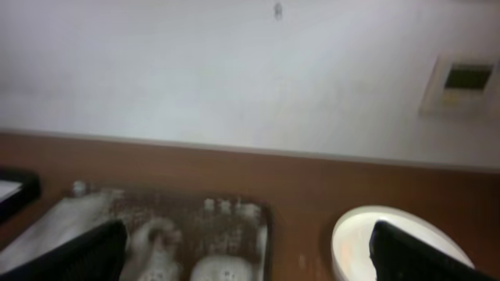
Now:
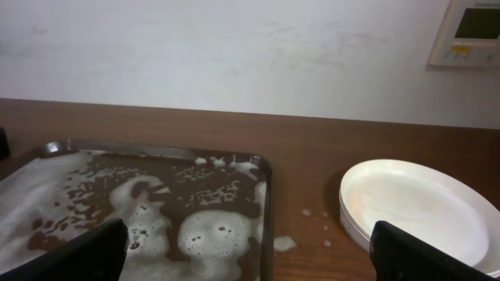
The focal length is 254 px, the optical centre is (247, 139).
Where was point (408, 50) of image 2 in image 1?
[401, 97]
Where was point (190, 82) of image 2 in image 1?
[200, 121]
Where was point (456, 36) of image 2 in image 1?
[445, 87]
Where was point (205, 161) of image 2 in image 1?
[213, 202]
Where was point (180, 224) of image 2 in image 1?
[191, 268]
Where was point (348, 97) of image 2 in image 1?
[347, 137]
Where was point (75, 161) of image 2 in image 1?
[98, 202]
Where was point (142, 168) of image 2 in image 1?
[157, 209]
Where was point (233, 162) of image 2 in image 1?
[239, 204]
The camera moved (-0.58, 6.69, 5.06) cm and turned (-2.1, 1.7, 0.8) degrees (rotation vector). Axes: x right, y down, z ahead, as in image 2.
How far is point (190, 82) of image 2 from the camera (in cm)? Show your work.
Same point in image 1: (200, 121)
Lens distortion: small
Corrected for the turn = (200, 121) rotated by (2.1, -1.7, -0.8) degrees = (192, 112)
Shift in y = 112 − 82 = 30 px
Pixels from centre = 112 − 139 = -27 px
Depth = (focal length × move down − pixels from centre × move ahead) ÷ shift = (254 × 6.69 − (-27) × 5.06) ÷ 30 = (1699.26 − (-136.62)) ÷ 30 = 1835.88 ÷ 30 = 61.2 cm
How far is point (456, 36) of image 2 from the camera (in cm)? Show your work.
Same point in image 1: (445, 87)
Lens distortion: small
Corrected for the turn = (445, 87) rotated by (2.1, -1.7, -0.8) degrees = (434, 76)
Shift in y = 76 − 36 = 40 px
Pixels from centre = 76 − 139 = -63 px
Depth = (focal length × move down − pixels from centre × move ahead) ÷ shift = (254 × 6.69 − (-63) × 5.06) ÷ 40 = (1699.26 − (-318.78)) ÷ 40 = 2018.04 ÷ 40 = 50.5 cm
